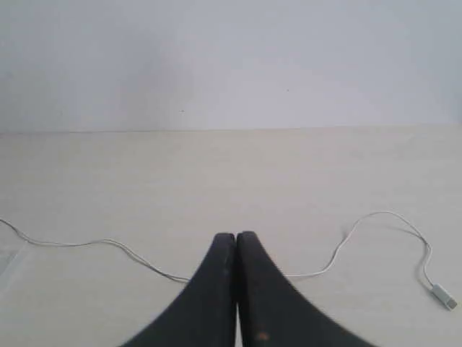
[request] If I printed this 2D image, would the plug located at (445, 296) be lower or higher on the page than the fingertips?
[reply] lower
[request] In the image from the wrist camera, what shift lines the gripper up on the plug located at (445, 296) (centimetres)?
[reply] right by 20.8, down by 17.1
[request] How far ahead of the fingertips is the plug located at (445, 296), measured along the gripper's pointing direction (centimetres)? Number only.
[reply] 17.5
